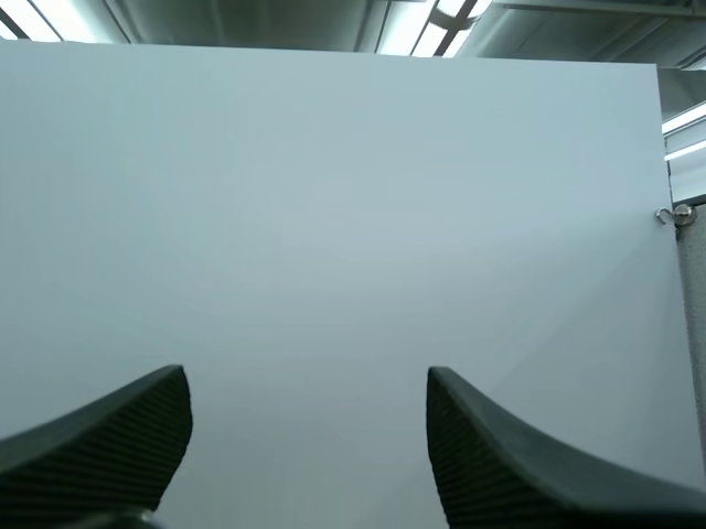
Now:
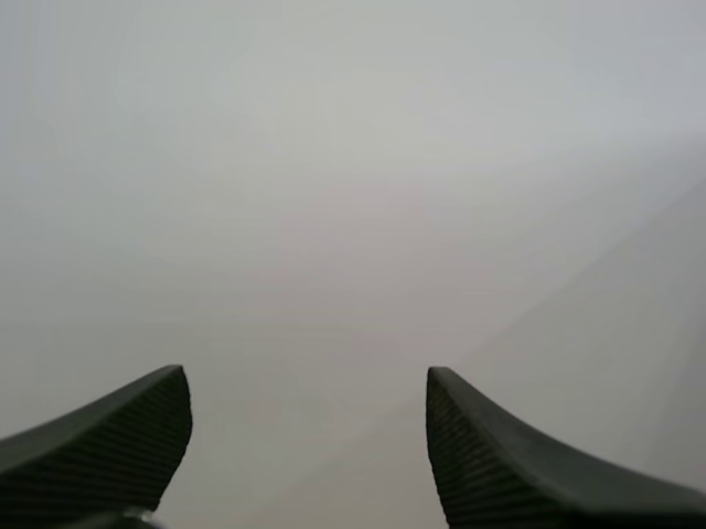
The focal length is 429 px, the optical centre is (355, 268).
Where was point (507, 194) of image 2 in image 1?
[455, 285]
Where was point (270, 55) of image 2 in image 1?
[228, 177]
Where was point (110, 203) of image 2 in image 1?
[74, 322]
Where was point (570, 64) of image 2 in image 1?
[496, 168]
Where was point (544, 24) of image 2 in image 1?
[469, 137]
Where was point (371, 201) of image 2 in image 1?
[329, 301]
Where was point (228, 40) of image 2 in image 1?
[189, 166]
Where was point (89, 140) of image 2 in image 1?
[54, 264]
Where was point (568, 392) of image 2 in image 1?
hidden
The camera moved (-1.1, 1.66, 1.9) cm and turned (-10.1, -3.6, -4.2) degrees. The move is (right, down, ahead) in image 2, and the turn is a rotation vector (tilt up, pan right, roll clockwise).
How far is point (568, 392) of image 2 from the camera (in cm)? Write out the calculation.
Same point in image 1: hidden, so can't triangulate
Depth by eye ≈ 35.8 cm
